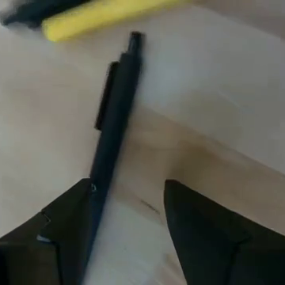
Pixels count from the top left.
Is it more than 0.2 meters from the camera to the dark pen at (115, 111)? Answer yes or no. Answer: no
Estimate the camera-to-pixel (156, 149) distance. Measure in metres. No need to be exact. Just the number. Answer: 0.11
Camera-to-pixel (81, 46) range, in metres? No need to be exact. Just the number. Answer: 0.11
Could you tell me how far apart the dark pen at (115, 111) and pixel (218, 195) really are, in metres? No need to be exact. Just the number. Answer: 0.05
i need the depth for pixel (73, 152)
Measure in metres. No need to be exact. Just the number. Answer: 0.11
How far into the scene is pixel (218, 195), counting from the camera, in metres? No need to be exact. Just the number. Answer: 0.11
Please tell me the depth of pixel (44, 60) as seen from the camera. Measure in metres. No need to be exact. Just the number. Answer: 0.11
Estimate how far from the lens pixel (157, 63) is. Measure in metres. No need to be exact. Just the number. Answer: 0.11
